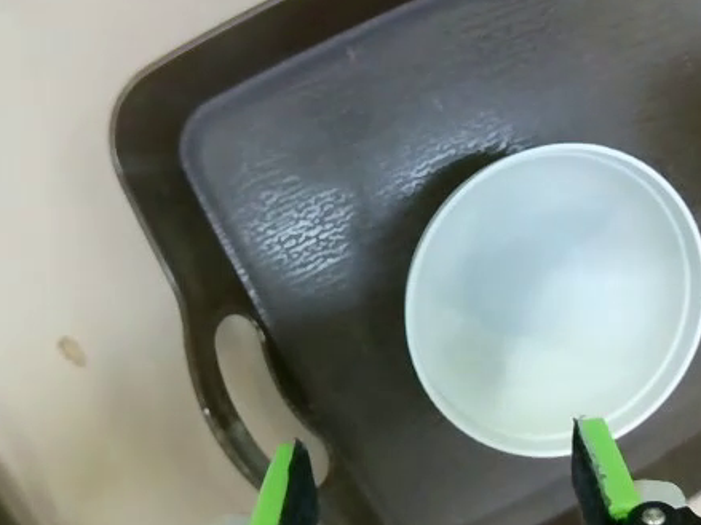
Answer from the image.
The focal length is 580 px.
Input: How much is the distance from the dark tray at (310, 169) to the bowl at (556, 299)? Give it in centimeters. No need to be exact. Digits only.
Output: 11
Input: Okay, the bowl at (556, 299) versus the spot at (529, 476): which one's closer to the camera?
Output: bowl at (556, 299)
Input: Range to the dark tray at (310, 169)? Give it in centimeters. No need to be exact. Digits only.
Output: 23
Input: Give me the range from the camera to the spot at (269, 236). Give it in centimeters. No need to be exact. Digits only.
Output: 24
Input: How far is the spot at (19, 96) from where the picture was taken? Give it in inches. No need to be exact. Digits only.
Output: 8
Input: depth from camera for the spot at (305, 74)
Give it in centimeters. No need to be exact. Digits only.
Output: 23
